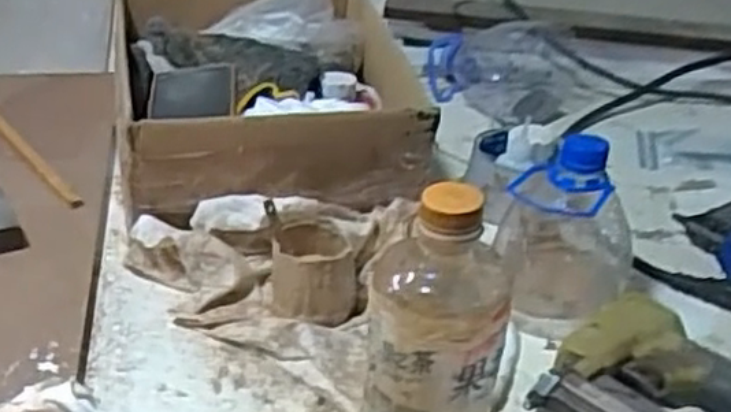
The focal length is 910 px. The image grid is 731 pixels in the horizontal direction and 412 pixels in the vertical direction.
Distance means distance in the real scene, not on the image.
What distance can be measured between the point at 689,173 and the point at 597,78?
0.177 metres

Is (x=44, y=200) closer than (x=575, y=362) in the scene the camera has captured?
No

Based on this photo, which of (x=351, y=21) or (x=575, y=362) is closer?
(x=575, y=362)

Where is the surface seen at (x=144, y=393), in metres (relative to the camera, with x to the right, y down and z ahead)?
(-0.152, 0.129, 0.608)

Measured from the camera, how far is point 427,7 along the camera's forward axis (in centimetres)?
113.6

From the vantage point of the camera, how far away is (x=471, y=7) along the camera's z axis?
1.112 m

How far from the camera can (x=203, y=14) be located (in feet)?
3.021

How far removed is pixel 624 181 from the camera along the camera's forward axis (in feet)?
3.040

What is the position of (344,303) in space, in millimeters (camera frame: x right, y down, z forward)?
(-17, 71, 675)

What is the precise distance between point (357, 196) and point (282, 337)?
0.150 metres

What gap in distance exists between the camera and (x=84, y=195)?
808 mm

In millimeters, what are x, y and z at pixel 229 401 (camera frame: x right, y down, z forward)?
(-93, 134, 613)

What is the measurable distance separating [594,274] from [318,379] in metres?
0.253

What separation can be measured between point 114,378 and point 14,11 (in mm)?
740

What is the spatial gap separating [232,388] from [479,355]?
0.692 feet

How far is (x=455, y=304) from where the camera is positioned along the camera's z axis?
46.4 centimetres

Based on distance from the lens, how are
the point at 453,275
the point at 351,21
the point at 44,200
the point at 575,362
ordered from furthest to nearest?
the point at 351,21 → the point at 44,200 → the point at 575,362 → the point at 453,275

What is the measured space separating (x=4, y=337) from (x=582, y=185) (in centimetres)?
42.1

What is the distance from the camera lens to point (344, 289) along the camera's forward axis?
0.669 meters

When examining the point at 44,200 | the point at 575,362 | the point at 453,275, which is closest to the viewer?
the point at 453,275

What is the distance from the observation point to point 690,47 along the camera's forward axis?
108.7 centimetres

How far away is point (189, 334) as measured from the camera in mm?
664
